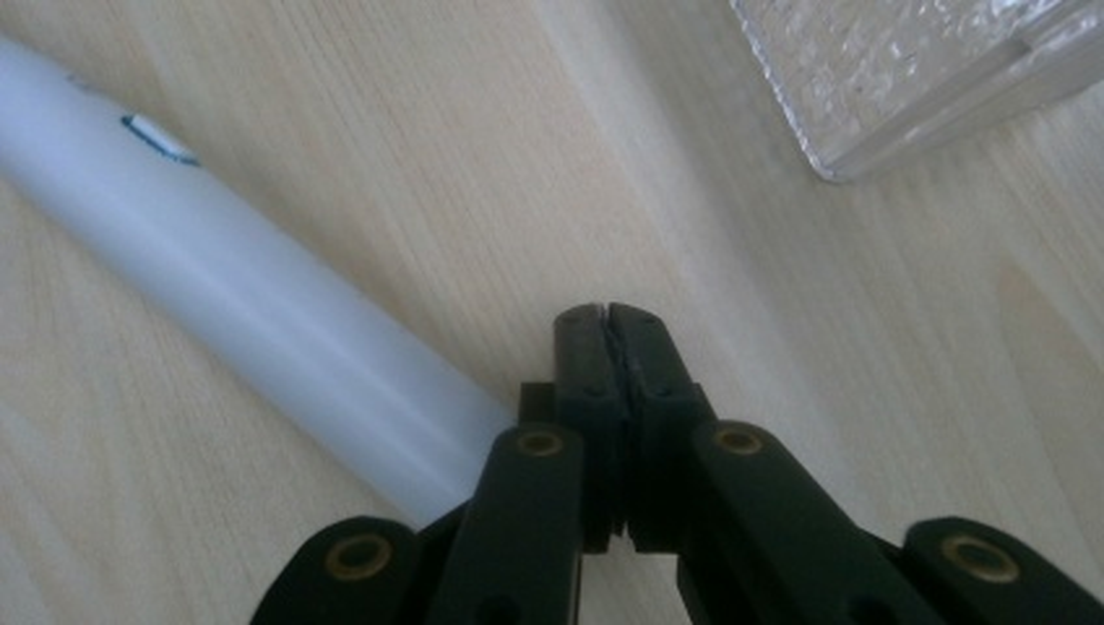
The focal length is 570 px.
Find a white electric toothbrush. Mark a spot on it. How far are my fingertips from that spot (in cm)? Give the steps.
Where the fingertips would meet: at (595, 345), depth ≈ 11.2 cm
White electric toothbrush: at (350, 376), depth ≈ 10.4 cm
Forward = object depth − fingertip depth = 10.4 − 11.2 = -0.8 cm
Right of the fingertips ≈ -4.6 cm
Down from the fingertips ≈ 0.5 cm
Total distance = √(forward² + right² + down²) = √((-0.8)² + (-4.6)² + 0.5²) = 4.7 cm
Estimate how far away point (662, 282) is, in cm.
12.1
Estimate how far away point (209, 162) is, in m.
0.12
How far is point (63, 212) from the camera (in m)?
0.10
